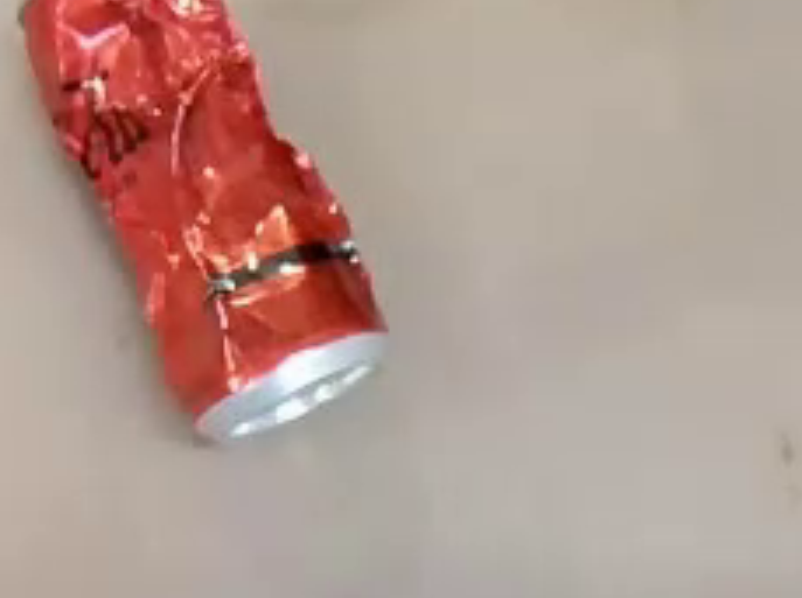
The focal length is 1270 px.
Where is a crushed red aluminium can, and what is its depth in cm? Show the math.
Pixel: (232, 236)
Edge pixels: (110, 217), (283, 141)
Size in the image = √((283 - 110)² + (217 - 141)²) = 189 px
Physical size ≈ 4.6 cm
Distance from the camera = focal length × physical size / size in the image = 1270 × 4.6 / 189 = 30.9 cm
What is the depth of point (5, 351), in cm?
31.9
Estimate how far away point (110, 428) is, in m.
0.324
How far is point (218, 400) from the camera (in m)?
0.292
